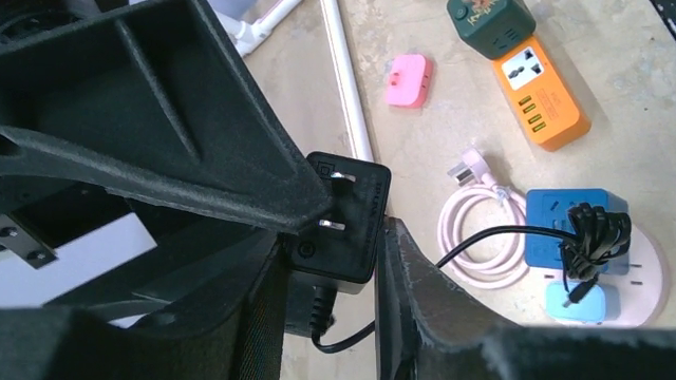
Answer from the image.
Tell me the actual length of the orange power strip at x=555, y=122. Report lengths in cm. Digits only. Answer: 10.7
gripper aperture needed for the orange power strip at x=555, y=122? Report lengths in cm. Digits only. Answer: 5.1
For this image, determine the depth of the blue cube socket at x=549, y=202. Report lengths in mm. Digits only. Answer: 339
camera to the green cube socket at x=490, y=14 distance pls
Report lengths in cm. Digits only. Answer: 40.8
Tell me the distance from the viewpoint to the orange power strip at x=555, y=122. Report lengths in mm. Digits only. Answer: 409
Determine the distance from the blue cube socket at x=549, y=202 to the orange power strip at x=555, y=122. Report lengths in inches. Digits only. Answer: 4.0
